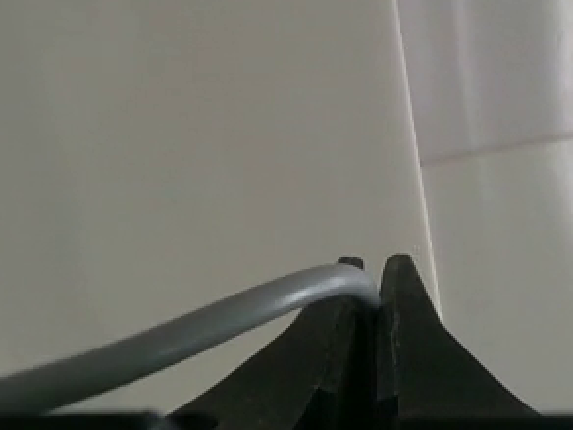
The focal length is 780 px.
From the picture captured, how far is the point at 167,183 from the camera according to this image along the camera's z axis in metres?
0.570

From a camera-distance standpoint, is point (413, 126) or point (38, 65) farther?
point (413, 126)

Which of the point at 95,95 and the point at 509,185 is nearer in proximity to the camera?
the point at 95,95

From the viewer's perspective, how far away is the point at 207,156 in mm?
568

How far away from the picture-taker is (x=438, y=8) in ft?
1.873

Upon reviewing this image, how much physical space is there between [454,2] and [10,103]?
1.053 ft

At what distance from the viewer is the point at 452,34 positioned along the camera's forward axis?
57.7cm

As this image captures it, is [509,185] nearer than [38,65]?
No

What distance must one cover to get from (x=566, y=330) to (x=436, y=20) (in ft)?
0.946

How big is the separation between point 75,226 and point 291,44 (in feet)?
0.650

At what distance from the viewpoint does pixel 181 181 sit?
57.1 centimetres

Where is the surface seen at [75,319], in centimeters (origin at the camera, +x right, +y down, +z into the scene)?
(-14.8, 7.3, 58.7)

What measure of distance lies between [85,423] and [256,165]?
1.774 feet

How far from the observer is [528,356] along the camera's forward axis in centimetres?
65.0

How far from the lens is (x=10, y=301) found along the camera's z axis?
57.8cm

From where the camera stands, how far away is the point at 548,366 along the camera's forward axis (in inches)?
25.75

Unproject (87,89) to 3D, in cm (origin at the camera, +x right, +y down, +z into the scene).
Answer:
(-13.3, -8.6, 54.7)
